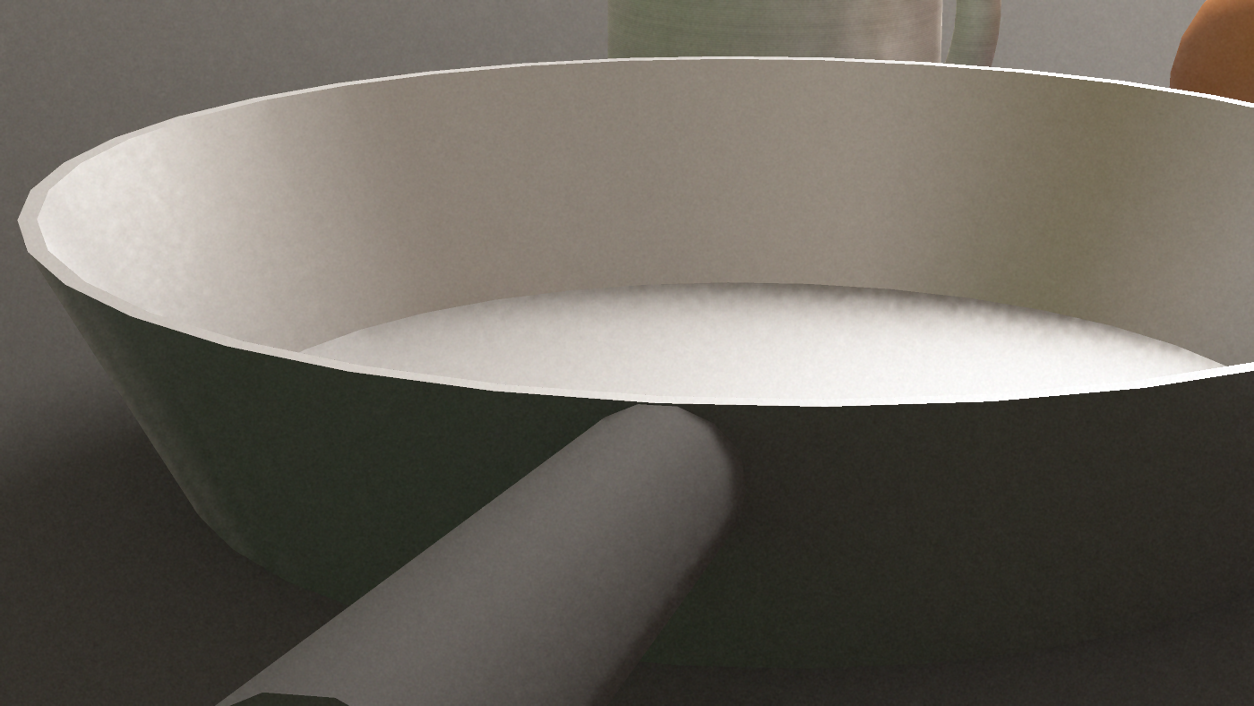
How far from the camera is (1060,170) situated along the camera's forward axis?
1.794 feet

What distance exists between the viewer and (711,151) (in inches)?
22.29

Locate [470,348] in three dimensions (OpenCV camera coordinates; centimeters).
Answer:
(-2.9, -0.1, 51.4)

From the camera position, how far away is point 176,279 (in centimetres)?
48.8

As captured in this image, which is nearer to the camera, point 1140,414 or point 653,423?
point 653,423

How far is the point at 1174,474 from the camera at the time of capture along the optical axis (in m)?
0.369

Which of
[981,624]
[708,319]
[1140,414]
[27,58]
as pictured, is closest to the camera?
[1140,414]

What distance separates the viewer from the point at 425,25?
2.872 feet

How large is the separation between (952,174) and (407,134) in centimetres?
10.9

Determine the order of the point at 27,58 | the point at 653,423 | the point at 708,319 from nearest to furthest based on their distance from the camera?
1. the point at 653,423
2. the point at 708,319
3. the point at 27,58

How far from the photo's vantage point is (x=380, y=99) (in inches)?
21.53

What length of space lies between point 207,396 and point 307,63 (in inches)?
17.29

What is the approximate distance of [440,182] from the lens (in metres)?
0.548

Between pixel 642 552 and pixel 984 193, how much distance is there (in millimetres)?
295

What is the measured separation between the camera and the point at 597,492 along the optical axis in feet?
0.912

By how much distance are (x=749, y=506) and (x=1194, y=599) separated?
0.254ft

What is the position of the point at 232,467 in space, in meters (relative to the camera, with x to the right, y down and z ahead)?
(-0.056, 0.016, 0.396)

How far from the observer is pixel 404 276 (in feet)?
1.764

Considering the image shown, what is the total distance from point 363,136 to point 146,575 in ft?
0.493

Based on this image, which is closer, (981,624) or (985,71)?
(981,624)

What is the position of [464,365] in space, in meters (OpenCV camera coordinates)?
(-0.029, 0.002, 0.504)

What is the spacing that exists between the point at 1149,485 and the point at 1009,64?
456mm

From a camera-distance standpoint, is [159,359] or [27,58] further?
[27,58]
